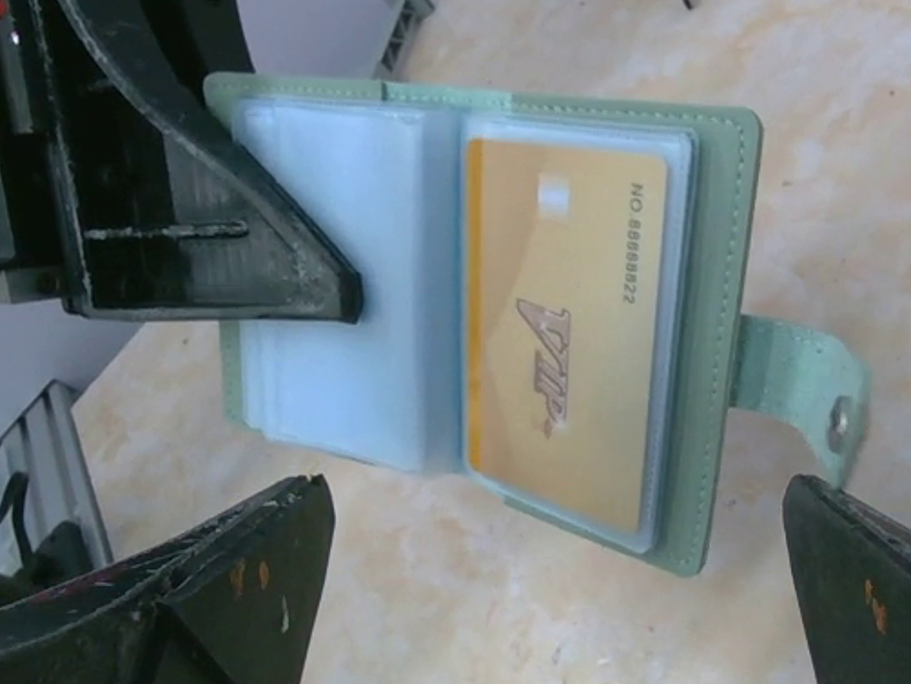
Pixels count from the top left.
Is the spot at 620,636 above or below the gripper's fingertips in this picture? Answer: below
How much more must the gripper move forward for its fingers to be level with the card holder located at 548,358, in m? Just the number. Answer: 0.040
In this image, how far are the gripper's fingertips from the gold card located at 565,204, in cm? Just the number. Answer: 6.1
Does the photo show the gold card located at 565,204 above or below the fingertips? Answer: above
